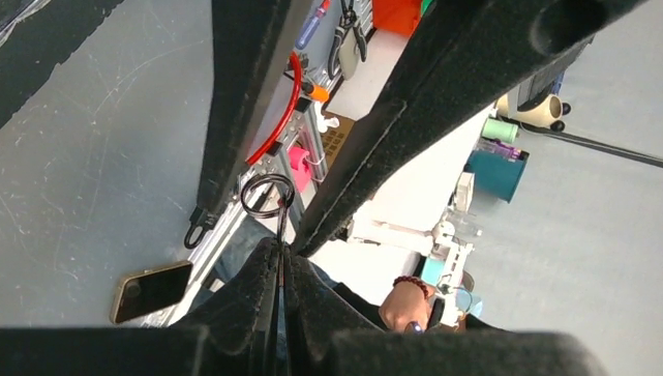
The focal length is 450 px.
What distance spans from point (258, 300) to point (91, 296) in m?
0.540

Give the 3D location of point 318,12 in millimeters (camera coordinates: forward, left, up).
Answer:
(769, 25, 299)

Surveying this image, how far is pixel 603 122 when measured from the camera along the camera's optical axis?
2678 mm

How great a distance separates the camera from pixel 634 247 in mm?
2308

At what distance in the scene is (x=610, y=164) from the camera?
255.1 cm

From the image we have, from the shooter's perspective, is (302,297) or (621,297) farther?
(621,297)

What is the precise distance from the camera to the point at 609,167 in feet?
8.343

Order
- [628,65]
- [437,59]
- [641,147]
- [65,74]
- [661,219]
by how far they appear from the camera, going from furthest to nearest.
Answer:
[628,65] > [641,147] > [661,219] > [65,74] > [437,59]

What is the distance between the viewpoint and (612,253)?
2.300 meters

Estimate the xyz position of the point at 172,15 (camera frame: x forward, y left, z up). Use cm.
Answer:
(49.0, 18.0, 19.5)

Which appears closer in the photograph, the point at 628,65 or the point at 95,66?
the point at 95,66

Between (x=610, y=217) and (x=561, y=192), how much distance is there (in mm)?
252

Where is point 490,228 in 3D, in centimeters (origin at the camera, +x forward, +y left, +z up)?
(240.6, -81.7, -21.0)

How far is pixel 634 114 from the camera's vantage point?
8.782 feet

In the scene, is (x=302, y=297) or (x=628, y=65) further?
(x=628, y=65)

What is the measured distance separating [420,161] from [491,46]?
2.398m

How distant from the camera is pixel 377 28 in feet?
9.459

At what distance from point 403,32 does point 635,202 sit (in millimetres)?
1559

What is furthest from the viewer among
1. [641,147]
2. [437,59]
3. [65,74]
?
[641,147]

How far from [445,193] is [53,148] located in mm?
2094

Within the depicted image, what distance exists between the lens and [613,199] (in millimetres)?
2446

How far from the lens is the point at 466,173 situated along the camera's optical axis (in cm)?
240.6
